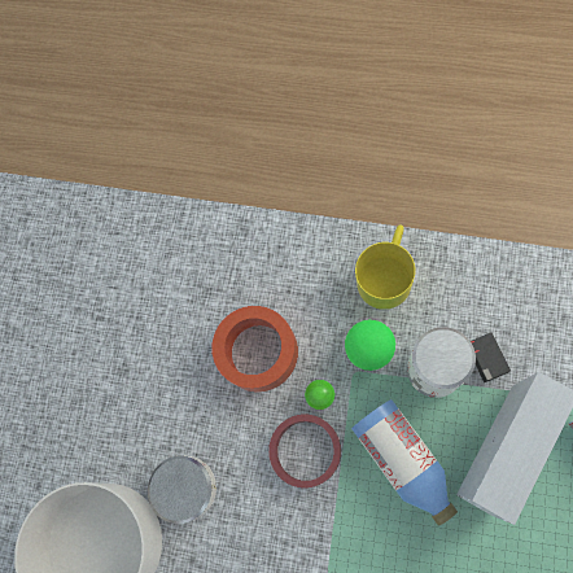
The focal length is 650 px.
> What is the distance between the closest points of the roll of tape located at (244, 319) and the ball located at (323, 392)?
approx. 1.2 inches
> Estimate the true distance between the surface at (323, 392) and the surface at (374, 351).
approx. 3.3 inches
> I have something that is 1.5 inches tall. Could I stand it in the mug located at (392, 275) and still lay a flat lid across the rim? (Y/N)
Y
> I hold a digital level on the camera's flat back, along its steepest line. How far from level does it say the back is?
approx. 17 degrees
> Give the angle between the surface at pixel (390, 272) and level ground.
approx. 0 degrees
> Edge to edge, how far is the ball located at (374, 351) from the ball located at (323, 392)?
approx. 1.6 inches
